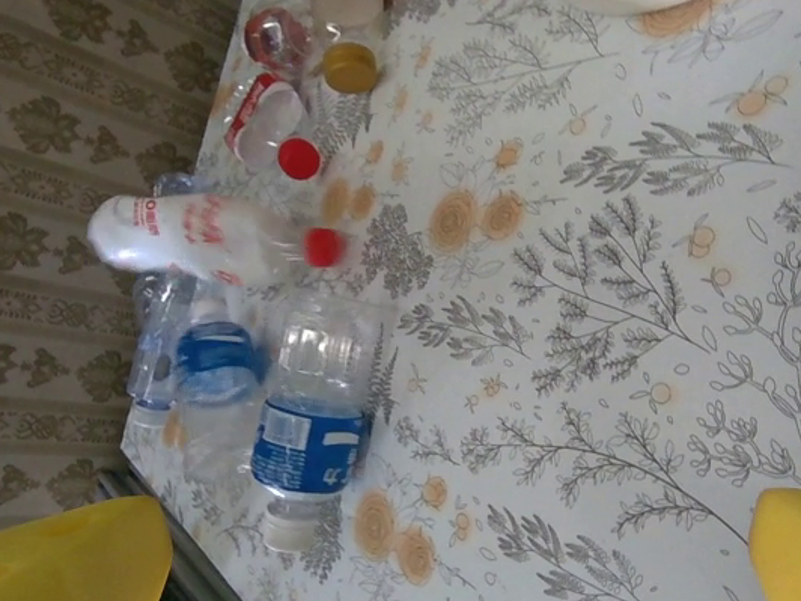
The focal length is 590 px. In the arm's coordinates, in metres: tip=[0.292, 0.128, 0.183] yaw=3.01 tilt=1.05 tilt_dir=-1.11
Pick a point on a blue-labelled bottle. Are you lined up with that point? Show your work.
Blue-labelled bottle: pixel (313, 417)
Spot straight below the gripper: (790, 513)
Offset right in the picture ≈ -0.235 m
Offset up in the picture ≈ 0.060 m
Picture right, in the arm's axes = (cos(yaw), sin(yaw)) = (cos(3.01), sin(3.01)) = (-0.991, 0.131)
Picture up, in the arm's axes = (-sin(yaw), cos(yaw)) = (-0.131, -0.991)
Move = offset right × picture right + offset up × picture up = -0.235 × (-0.991, 0.131) + 0.060 × (-0.131, -0.991) = (0.225, -0.090) m
Goal = tip + move = (0.292, 0.128) + (0.225, -0.090) = (0.517, 0.038) m
Length of the move = √(0.225² + (-0.090)²) = 0.242 m
Lined up (within 0.02 m)? 0.242 ≥ 0.02, so no
